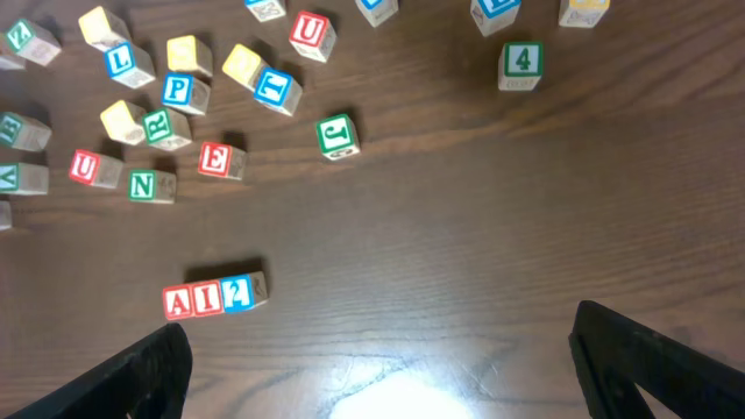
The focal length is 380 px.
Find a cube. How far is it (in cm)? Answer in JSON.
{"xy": [105, 29], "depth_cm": 38.0}
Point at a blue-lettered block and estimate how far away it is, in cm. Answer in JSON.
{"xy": [277, 93], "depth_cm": 34.2}
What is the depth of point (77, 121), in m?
0.415
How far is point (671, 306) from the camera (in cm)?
30.3
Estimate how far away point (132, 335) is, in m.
0.386
